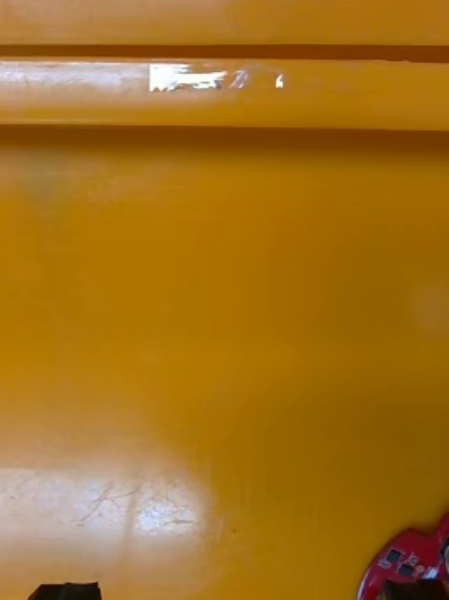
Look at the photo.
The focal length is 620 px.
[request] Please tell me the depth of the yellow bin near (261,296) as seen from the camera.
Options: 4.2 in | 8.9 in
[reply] 8.9 in
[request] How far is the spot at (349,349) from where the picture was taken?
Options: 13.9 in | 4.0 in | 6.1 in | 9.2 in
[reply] 9.2 in
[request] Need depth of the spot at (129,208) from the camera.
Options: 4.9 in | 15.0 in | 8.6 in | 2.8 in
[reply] 8.6 in
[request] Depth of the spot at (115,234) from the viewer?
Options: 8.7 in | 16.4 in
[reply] 8.7 in
